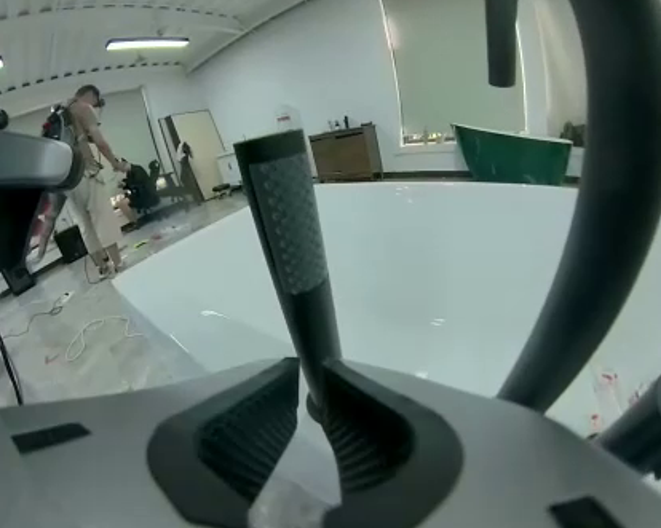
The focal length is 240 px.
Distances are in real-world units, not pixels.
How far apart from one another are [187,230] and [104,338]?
1957 millimetres

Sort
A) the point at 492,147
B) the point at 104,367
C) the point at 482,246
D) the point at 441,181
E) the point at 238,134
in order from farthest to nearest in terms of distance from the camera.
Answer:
the point at 238,134 > the point at 441,181 > the point at 492,147 > the point at 104,367 > the point at 482,246

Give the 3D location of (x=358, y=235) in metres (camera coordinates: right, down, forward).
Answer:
(0.101, -0.102, 0.858)

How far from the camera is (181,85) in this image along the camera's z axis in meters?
3.66

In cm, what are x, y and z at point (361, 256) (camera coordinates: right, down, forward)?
(11.6, -2.9, 88.9)

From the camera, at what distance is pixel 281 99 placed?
3377mm

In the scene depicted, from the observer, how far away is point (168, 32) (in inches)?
87.36

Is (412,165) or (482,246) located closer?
(482,246)

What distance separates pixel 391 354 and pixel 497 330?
0.35 m

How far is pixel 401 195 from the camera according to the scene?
0.76 m

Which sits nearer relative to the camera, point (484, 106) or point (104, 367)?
point (104, 367)

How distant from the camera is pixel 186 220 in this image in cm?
319.2

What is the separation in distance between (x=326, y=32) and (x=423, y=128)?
199.0 centimetres

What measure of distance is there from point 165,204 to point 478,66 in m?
5.46

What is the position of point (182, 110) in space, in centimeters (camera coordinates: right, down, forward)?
(-307.9, -320.5, 387.1)

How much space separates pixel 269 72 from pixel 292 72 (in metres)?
0.49

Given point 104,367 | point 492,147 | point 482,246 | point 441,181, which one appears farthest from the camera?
point 441,181

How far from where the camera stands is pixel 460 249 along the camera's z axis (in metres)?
0.72

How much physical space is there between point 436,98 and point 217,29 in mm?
3410

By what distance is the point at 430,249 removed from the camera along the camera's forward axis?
770 millimetres

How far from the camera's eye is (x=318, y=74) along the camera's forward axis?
115.94 inches

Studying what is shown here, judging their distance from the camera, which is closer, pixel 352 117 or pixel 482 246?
pixel 482 246

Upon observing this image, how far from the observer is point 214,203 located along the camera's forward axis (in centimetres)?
391.8
